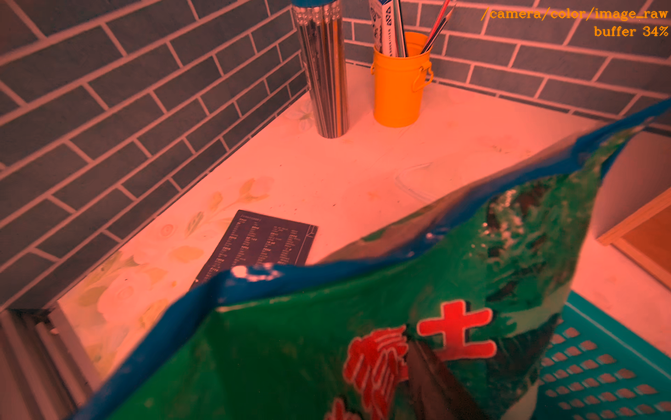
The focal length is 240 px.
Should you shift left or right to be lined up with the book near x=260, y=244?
left
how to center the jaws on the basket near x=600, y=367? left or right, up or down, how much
21.1 cm right; 9.8 cm down
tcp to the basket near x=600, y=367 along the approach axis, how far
~5.8 cm
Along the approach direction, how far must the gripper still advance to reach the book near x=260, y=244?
~22.6 cm
